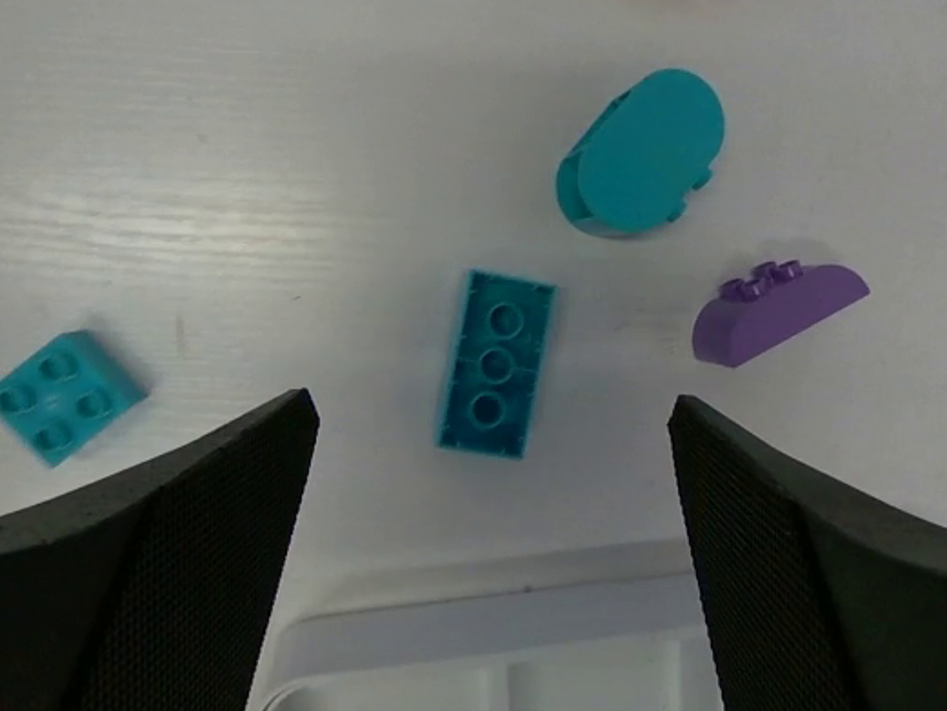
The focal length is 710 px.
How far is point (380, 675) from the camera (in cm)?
22.7
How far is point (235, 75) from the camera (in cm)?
24.5
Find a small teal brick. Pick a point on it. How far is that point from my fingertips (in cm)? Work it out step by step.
Where the fingertips would meet: at (488, 405), depth ~ 14.9 cm
Small teal brick: at (69, 390), depth ~ 22.2 cm
Forward = object depth - fingertip depth = 22.2 - 14.9 = 7.3 cm
Right of the fingertips ~ -13.5 cm
Down from the fingertips ~ 0.4 cm
Total distance = sqrt(forward**2 + right**2 + down**2) = sqrt(7.3**2 + (-13.5)**2 + 0.4**2) = 15.4 cm
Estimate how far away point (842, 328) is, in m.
0.297
